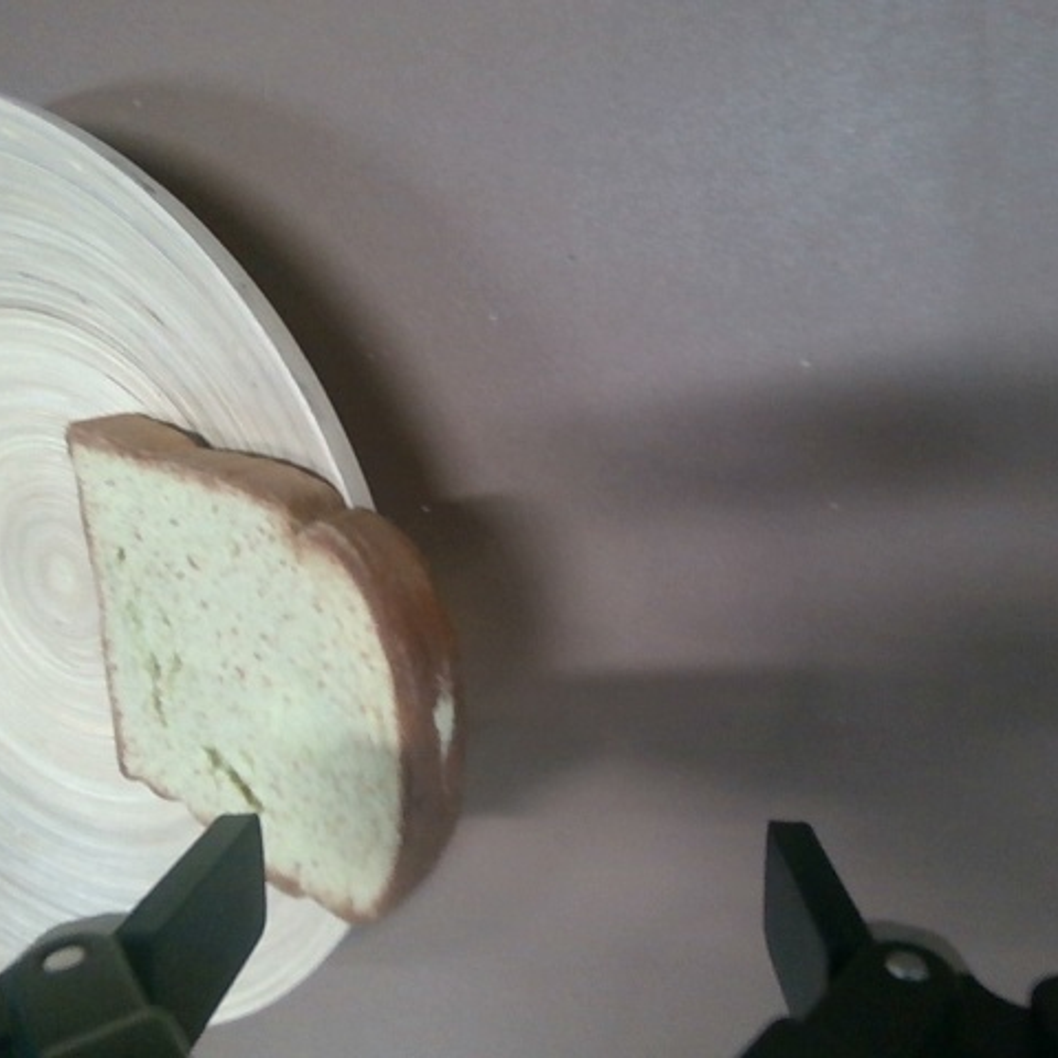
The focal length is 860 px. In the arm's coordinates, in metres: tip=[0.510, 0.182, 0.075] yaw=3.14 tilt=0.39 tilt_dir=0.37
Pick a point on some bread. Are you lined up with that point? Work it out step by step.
Bread: at (265, 684)
Spot straight below the gripper: (641, 677)
Offset right in the picture: about -0.079 m
Offset up in the picture: about 0.011 m
Picture right, in the arm's axes = (cos(yaw), sin(yaw)) = (cos(3.14), sin(3.14)) = (-1.000, 0.002)
Picture up, in the arm's axes = (-sin(yaw), cos(yaw)) = (-0.002, -1.000)
Move = offset right * picture right + offset up * picture up = -0.079 * (-1.000, 0.002) + 0.011 * (-0.002, -1.000) = (0.079, -0.011) m
Target = tip + move = (0.510, 0.182) + (0.079, -0.011) = (0.589, 0.171) m
Distance to move = sqrt(0.079^2 + (-0.011)^2) = 0.080 m
Lined up (within 0.02 m)? 0.080 >= 0.02, so no
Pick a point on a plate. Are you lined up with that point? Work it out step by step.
Plate: at (1, 441)
Spot straight below the gripper: (641, 677)
Offset right in the picture: about -0.222 m
Offset up in the picture: about 0.059 m
Picture right, in the arm's axes = (cos(yaw), sin(yaw)) = (cos(3.14), sin(3.14)) = (-1.000, 0.002)
Picture up, in the arm's axes = (-sin(yaw), cos(yaw)) = (-0.002, -1.000)
Move = offset right * picture right + offset up * picture up = -0.222 * (-1.000, 0.002) + 0.059 * (-0.002, -1.000) = (0.222, -0.059) m
Target = tip + move = (0.510, 0.182) + (0.222, -0.059) = (0.732, 0.123) m
Distance to move = sqrt(0.222^2 + (-0.059)^2) = 0.230 m
Lined up (within 0.02 m)? 0.230 >= 0.02, so no
